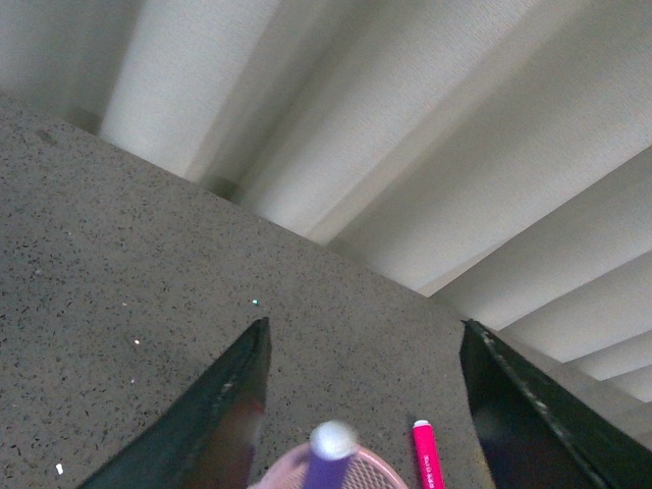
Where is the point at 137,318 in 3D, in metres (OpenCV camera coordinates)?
(-0.116, 0.042, 0.250)

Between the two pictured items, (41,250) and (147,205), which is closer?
(41,250)

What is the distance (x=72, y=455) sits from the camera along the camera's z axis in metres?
0.191

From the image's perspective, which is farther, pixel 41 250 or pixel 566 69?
pixel 566 69

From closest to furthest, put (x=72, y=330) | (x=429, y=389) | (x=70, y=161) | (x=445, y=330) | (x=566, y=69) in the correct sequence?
1. (x=72, y=330)
2. (x=70, y=161)
3. (x=566, y=69)
4. (x=429, y=389)
5. (x=445, y=330)

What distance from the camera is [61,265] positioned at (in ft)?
0.793

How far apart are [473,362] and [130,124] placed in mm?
323

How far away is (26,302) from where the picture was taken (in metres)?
0.218

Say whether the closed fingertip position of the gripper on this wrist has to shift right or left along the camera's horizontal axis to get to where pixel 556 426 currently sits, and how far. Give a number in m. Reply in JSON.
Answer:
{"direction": "right", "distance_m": 0.029}

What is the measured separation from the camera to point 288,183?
1.233 ft

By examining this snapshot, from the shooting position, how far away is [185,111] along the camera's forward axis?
1.001 ft

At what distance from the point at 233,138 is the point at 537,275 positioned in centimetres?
37.6

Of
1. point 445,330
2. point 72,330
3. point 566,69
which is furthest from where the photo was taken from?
point 445,330

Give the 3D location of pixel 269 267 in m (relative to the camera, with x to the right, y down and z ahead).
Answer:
(-0.048, 0.015, 0.349)

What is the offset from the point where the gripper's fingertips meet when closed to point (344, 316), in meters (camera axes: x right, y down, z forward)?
(0.009, 0.039, 0.269)

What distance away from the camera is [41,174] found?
270 millimetres

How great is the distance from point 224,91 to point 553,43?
25.5 centimetres

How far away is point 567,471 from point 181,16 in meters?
0.300

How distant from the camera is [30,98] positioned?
0.314 m

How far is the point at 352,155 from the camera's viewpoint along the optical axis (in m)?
0.334

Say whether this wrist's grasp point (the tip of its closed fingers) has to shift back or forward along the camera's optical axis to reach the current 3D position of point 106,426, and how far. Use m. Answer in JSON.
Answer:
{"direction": "forward", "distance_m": 0.104}

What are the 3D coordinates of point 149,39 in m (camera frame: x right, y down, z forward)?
(-0.122, -0.146, 0.278)

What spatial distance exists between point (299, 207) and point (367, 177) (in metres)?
0.071

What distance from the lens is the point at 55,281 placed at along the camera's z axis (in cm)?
23.4

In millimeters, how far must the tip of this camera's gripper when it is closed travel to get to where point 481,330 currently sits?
28

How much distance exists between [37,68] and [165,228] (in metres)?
0.152

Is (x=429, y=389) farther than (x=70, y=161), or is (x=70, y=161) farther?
(x=429, y=389)
